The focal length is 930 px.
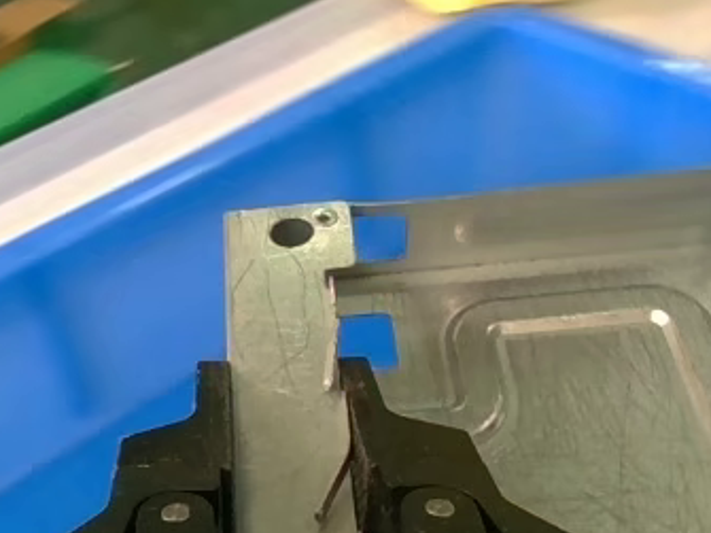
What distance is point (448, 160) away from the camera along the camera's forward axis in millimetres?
361

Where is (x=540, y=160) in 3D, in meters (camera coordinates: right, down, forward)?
(0.067, -0.038, 0.364)

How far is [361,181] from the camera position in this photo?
0.33m

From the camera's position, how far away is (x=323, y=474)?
5.63 inches

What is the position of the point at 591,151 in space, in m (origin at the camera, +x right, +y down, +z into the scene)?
(0.081, -0.039, 0.348)

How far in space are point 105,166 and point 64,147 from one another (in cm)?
2.9

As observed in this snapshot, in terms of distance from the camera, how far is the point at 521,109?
36.1 cm

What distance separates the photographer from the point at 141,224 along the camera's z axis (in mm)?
274

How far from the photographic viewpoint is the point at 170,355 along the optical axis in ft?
0.98

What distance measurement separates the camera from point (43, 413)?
27.1cm

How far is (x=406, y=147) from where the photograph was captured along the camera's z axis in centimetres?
34.4

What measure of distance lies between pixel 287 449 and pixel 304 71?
1.108 feet

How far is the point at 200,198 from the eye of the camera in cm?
28.6

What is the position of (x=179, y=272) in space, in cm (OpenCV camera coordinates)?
(-5.6, 0.2, 29.0)
